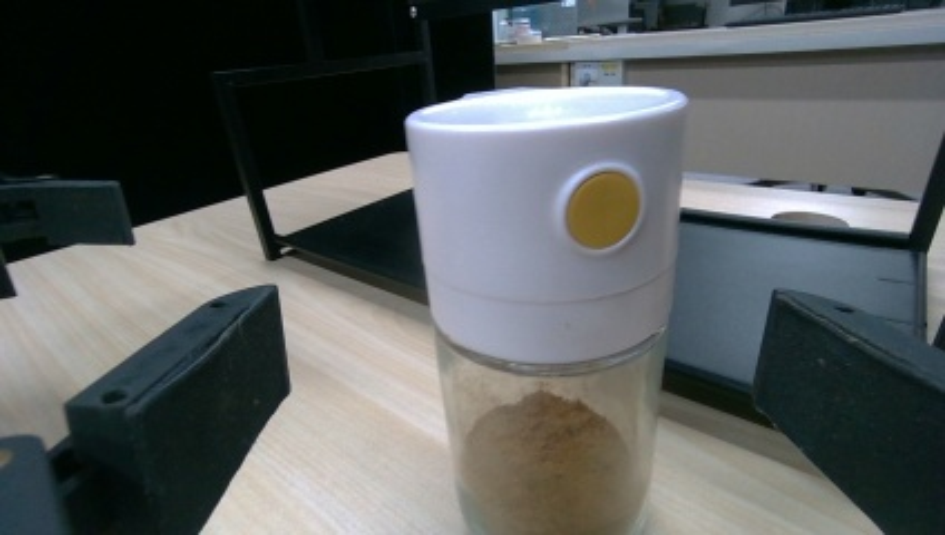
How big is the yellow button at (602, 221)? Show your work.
Physical size ~ 1.4 cm
Edge pixels: (602, 172), (602, 248)
Size in the image = 248 - 172 = 76 px
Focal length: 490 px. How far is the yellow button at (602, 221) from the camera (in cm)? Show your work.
Distance = focal length * physical size / size in the image = 490 * 1.4 / 76 = 9.0 cm
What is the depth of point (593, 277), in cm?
9.5
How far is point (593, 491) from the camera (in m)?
0.124
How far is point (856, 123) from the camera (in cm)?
127.3
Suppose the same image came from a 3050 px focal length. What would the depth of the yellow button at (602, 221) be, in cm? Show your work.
Distance = focal length * physical size / size in the image = 3050 * 1.4 / 76 = 56.2 cm
